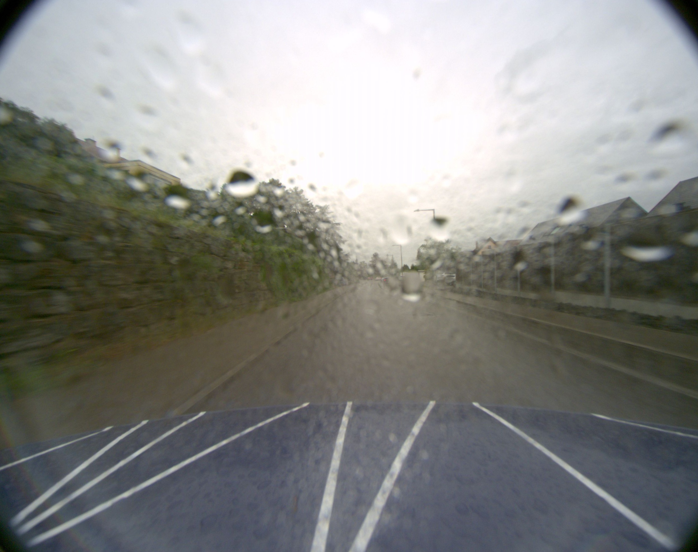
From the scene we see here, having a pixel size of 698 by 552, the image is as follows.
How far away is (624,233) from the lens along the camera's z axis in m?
7.86

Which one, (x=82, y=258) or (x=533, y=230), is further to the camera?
(x=533, y=230)

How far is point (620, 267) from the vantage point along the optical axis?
316 inches

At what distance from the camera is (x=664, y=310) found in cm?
688

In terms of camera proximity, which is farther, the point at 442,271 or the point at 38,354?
the point at 442,271

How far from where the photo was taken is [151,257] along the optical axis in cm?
599

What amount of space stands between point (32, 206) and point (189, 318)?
3.37 m

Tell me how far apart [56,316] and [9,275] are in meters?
0.82

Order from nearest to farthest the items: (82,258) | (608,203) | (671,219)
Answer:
(82,258) < (671,219) < (608,203)

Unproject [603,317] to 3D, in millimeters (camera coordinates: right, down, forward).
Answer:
(7795, 1207, 7563)

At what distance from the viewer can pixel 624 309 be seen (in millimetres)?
7958

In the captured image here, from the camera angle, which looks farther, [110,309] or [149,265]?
[149,265]

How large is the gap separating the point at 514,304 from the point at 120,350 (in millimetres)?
13811

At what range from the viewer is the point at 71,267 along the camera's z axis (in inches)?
170

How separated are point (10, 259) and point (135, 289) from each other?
2.13 m

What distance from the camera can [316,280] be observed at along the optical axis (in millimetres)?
23124

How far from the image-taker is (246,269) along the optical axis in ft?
36.0

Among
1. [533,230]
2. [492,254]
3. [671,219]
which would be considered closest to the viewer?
[671,219]

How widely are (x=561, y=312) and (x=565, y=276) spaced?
2196 mm

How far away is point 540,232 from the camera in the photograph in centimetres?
3879

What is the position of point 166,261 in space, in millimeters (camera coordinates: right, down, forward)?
(-4865, -466, 6476)

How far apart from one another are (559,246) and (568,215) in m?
34.0

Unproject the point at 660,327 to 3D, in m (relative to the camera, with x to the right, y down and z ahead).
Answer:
(7.57, 1.20, 5.98)
